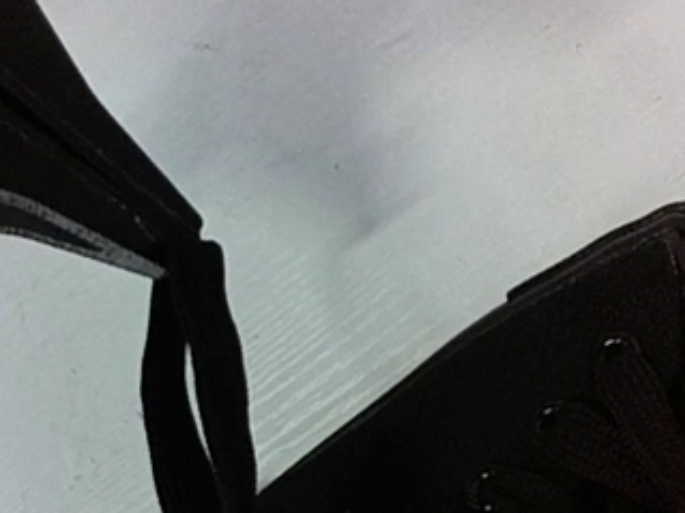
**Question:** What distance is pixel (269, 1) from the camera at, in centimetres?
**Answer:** about 22.3cm

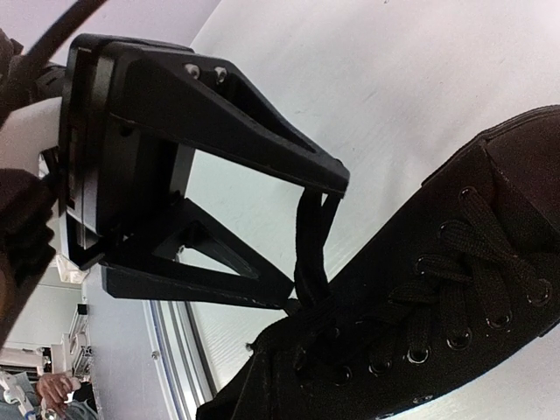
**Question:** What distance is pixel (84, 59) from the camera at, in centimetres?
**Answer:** about 7.7cm

